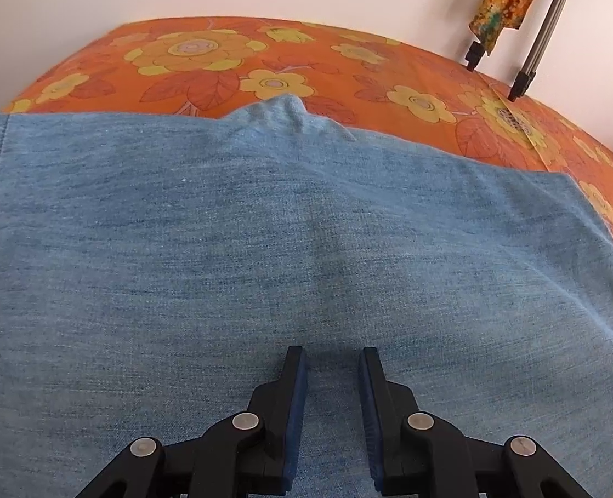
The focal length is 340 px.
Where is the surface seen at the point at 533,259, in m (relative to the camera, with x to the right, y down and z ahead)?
(0.138, 0.005, 0.172)

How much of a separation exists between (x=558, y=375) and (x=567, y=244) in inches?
4.29

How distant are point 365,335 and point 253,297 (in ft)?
0.15

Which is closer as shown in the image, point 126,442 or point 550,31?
point 126,442

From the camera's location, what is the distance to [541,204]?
0.20 m

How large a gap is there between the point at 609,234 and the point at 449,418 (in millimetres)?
223

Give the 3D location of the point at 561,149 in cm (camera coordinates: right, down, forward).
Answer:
(34.9, -14.7, 35.5)

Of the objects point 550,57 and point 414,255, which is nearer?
point 414,255

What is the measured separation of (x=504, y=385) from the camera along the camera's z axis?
118mm

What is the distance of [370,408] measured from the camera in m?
0.08

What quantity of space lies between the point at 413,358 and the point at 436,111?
0.905 feet

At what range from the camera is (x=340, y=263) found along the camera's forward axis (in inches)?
5.45

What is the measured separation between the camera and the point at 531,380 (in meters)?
0.12

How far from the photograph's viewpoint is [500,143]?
0.976ft

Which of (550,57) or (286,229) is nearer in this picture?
(286,229)

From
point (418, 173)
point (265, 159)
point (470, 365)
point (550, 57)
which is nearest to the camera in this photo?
point (470, 365)

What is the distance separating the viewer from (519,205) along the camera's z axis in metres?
0.20

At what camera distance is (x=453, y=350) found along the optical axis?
0.12 m

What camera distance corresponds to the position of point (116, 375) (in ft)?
0.34

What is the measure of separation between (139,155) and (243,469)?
15.0 centimetres

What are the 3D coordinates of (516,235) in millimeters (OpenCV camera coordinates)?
(136, -11, 189)

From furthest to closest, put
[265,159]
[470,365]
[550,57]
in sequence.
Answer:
1. [550,57]
2. [265,159]
3. [470,365]

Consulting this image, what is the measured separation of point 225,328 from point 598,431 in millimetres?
192
